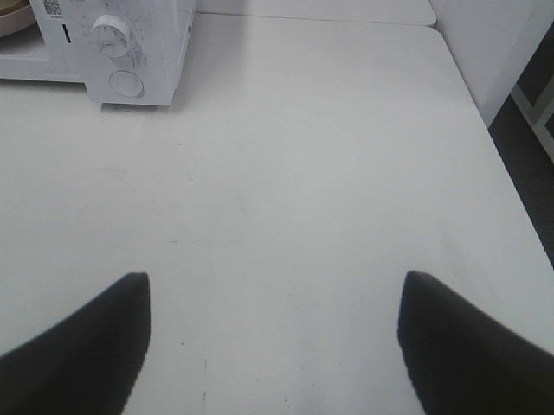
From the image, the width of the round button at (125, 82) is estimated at 36 mm.
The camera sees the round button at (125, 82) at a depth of 482 mm.
